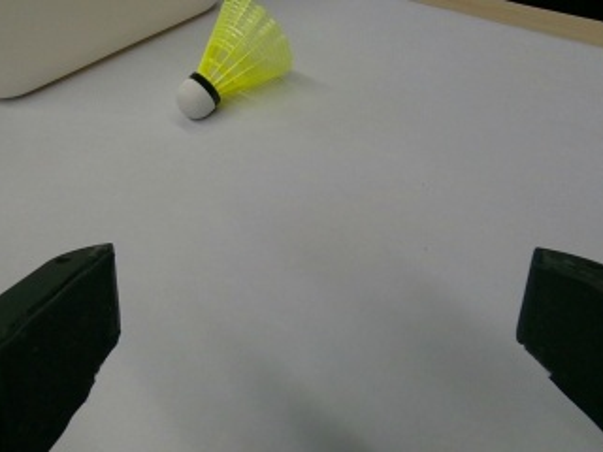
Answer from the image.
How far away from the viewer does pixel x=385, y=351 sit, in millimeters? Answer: around 169 millimeters
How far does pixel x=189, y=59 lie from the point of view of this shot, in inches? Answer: around 13.4 inches
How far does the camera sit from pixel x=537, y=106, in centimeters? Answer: around 26.8 centimeters
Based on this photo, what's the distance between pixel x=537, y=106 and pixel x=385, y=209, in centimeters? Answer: around 13.5 centimeters
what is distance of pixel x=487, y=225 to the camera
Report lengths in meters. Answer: around 0.208 meters
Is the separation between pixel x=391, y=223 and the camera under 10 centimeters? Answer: no
